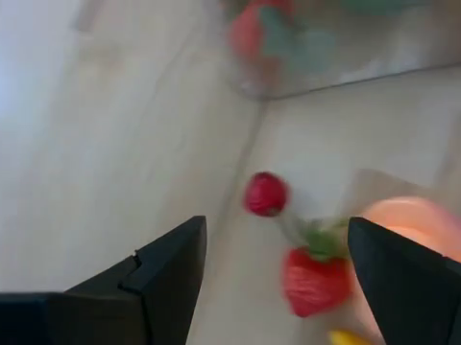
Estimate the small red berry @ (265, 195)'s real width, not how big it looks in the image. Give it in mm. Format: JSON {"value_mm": 20}
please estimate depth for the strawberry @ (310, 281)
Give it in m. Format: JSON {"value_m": 0.138}
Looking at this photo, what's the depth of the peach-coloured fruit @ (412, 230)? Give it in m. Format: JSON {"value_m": 0.131}
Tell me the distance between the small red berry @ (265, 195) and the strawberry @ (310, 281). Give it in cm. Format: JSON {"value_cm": 4.3}
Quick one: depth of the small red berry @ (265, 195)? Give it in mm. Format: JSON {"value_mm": 144}
